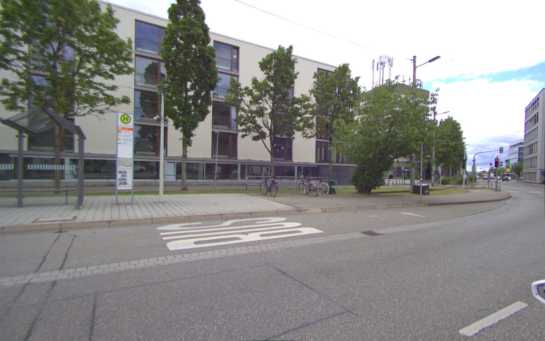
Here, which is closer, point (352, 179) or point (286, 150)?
point (352, 179)

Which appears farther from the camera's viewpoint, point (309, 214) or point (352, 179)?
point (352, 179)

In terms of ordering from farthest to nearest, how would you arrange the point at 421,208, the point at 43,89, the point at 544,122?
1. the point at 544,122
2. the point at 43,89
3. the point at 421,208

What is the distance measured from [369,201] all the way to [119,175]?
10114 millimetres

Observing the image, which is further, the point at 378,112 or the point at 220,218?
the point at 378,112

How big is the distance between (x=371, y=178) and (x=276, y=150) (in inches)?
681

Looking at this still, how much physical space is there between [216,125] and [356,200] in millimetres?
17211

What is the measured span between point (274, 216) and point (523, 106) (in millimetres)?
102145

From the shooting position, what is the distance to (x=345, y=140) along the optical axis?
1626 centimetres

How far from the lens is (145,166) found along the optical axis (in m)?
56.1

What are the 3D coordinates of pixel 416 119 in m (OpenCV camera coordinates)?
(7.74, -2.76, 15.25)

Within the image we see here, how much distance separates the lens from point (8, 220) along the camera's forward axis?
21.6 feet

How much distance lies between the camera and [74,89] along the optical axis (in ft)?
48.0

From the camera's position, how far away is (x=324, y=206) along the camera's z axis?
35.6 ft

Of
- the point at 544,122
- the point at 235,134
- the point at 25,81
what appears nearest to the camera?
the point at 25,81

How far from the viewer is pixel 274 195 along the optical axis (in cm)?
1344

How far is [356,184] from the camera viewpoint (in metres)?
17.6

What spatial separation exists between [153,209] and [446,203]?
46.4 ft

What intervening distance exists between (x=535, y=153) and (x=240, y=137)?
242 feet

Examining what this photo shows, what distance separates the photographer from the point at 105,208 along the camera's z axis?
27.5 feet

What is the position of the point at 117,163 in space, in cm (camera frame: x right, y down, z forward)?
(-545, -29, 968)

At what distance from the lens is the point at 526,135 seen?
2965 inches

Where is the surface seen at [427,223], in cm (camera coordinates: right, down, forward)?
(500, 158, 911)
